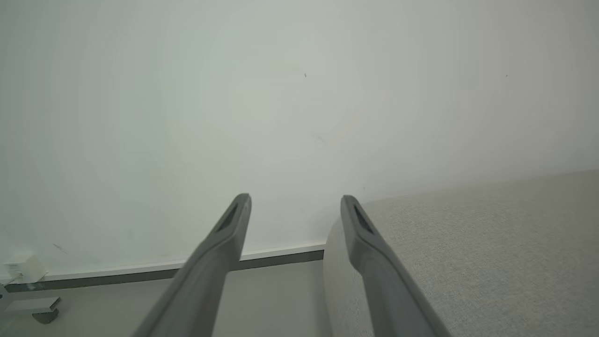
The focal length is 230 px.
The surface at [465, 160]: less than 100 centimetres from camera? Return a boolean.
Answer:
True
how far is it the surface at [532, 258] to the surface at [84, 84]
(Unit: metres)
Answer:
0.922 metres
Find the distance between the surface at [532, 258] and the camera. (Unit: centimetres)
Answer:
25.5 centimetres
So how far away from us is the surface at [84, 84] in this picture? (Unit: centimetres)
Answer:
54.3 centimetres
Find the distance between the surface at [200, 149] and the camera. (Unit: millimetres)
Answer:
628 millimetres
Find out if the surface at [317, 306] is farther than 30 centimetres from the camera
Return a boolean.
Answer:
True
